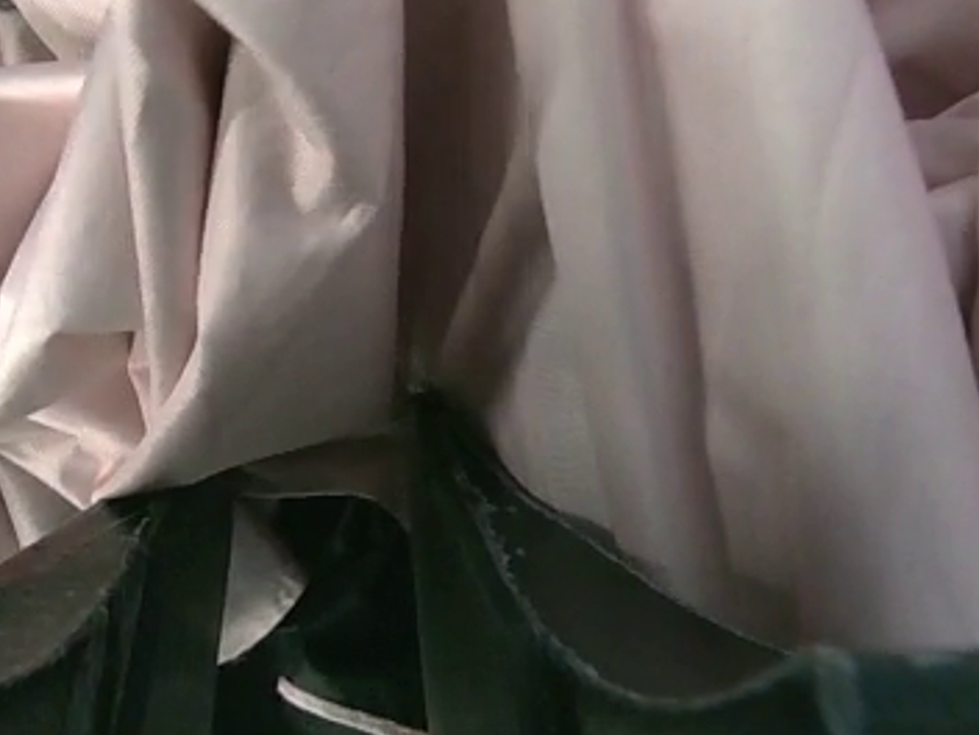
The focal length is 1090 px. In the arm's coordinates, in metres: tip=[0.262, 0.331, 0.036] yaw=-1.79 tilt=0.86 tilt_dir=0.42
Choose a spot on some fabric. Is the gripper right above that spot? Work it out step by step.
Fabric: at (663, 32)
Going straight down, the gripper lands at: (323, 432)
Error right in the image ≈ 0.043 m
Error up in the image ≈ 0.054 m
Image right, in the arm's axes = (cos(yaw), sin(yaw)) = (cos(-1.79), sin(-1.79)) = (-0.217, -0.976)
Image up, in the arm's axes = (-sin(yaw), cos(yaw)) = (0.976, -0.217)
Move = error right × image right + error up × image up = 0.043 × (-0.217, -0.976) + 0.054 × (0.976, -0.217) = (0.043, -0.054) m
Target = tip + move = (0.262, 0.331) + (0.043, -0.054) = (0.305, 0.277) m
Distance to move = √(0.043² + (-0.054)²) = 0.069 m
Lined up (within 0.02 m)? 0.069 ≥ 0.02, so no
